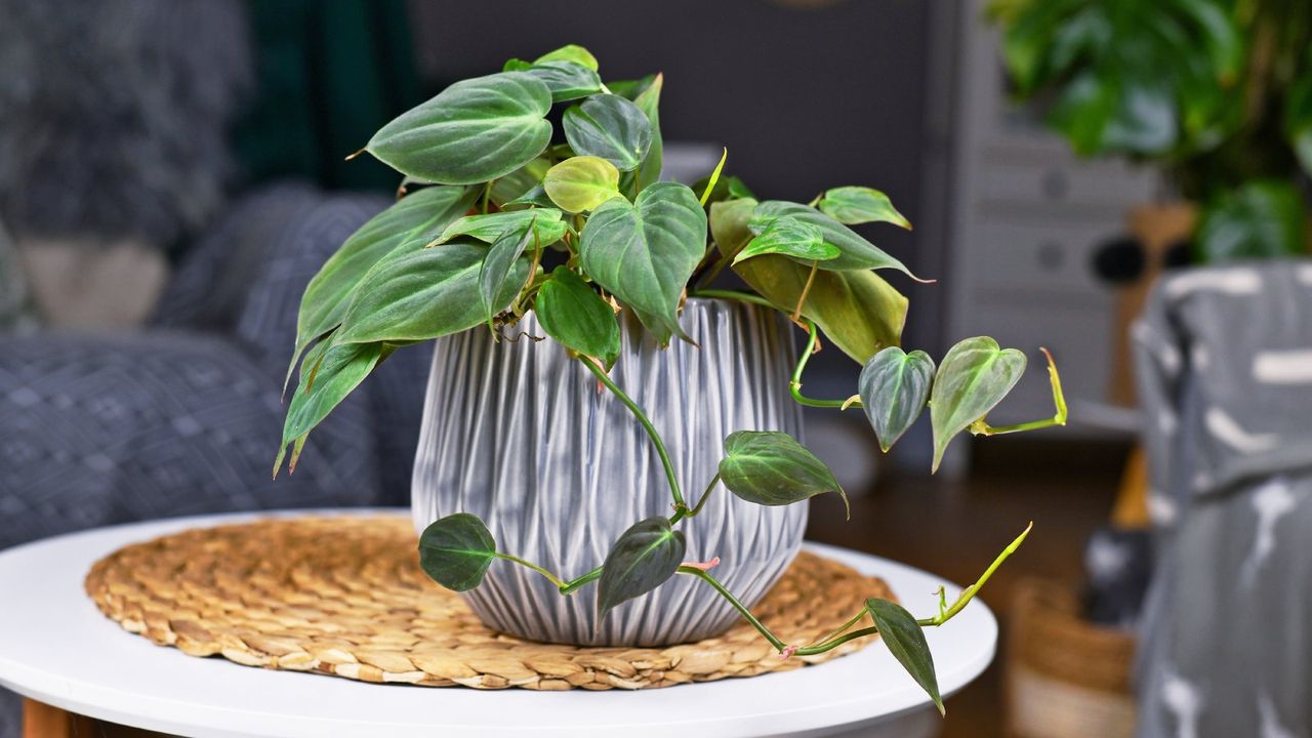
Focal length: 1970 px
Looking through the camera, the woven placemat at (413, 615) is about 901 millimetres away.
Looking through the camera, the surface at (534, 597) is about 822 millimetres away.
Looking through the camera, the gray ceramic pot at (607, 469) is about 801 millimetres away.
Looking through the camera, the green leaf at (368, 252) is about 831 millimetres away.
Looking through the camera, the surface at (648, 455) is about 803 millimetres away.
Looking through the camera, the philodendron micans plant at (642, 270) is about 731 millimetres away.
